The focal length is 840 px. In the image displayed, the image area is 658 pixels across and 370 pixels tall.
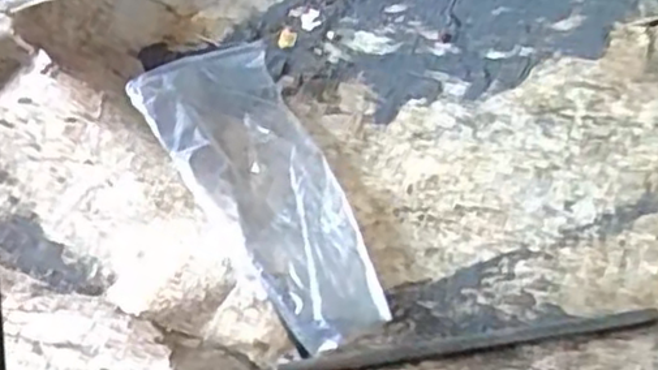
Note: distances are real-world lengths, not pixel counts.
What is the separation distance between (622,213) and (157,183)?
393mm

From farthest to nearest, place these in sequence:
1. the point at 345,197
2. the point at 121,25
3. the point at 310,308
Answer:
the point at 121,25 → the point at 345,197 → the point at 310,308

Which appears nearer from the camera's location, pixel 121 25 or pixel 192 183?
pixel 192 183

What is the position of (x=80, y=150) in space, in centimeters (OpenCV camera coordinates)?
(-21.5, -2.9, 70.9)

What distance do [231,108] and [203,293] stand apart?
187mm

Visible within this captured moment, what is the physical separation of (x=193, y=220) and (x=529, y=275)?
0.278m

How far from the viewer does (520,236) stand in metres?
0.723

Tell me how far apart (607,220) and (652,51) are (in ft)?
0.675

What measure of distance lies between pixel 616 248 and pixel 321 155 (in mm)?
256

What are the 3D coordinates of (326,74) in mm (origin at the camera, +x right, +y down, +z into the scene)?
(-3, -106, 810)

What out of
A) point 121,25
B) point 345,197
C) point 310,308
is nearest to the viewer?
point 310,308

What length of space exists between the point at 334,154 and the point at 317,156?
2.6 centimetres

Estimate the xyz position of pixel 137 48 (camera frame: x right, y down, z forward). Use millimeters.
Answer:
(-183, -130, 787)

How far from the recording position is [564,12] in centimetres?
86.2

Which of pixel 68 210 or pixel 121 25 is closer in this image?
pixel 68 210

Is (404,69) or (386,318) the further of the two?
(404,69)

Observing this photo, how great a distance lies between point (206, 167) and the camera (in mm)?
698

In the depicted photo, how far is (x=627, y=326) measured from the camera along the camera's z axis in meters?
0.685

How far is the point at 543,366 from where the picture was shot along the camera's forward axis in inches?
26.18

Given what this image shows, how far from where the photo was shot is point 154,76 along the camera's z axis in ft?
2.419

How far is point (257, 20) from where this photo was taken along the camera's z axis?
851 mm

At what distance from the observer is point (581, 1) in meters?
0.874

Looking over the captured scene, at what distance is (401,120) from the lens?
78.3 cm
